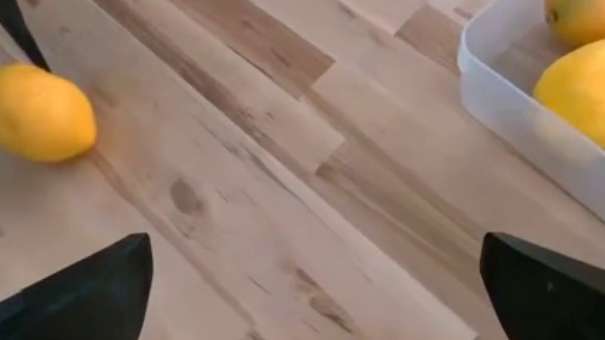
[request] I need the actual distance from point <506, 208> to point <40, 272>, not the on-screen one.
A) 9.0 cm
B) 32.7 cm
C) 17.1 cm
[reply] B
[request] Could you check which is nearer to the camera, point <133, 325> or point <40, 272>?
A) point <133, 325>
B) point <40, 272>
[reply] A
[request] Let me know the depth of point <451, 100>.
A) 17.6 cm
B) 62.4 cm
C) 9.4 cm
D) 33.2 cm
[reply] D
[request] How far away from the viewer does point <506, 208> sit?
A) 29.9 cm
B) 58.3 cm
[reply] A
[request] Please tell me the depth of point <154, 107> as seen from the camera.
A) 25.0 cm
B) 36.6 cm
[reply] B
